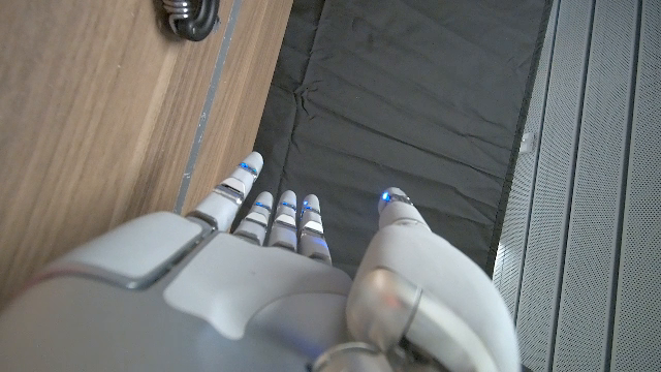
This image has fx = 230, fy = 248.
The range from the camera to the surface at (449, 16) is seventy-seven centimetres.
Checking the surface at (94, 78) against the surface at (443, 154), the one with less depth is the surface at (94, 78).
Between the surface at (515, 25) and the surface at (100, 113), the one lying at greater depth is the surface at (515, 25).
The surface at (592, 359) is at a depth of ninety-nine centimetres.
The camera sees the surface at (53, 125) at a depth of eleven centimetres.
From the surface at (53, 125) to the surface at (515, 25) it is one hundred nineteen centimetres.
